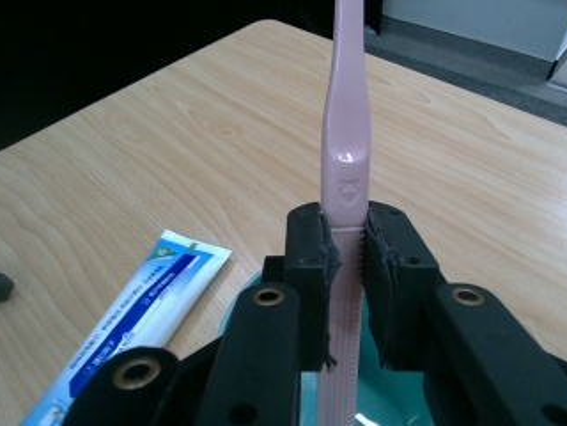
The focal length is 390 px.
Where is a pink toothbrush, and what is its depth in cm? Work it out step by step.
Location: (344, 151)
Opposite edges: (325, 212), (366, 213)
Size in the image = sqrt((366 - 325)**2 + (213 - 212)**2) = 41 px
Actual size ~ 1.0 cm
Distance from the camera = focal length * actual size / size in the image = 390 * 1.0 / 41 = 9.5 cm
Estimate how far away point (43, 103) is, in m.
0.618
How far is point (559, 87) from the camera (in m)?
1.361
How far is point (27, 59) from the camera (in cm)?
58.0
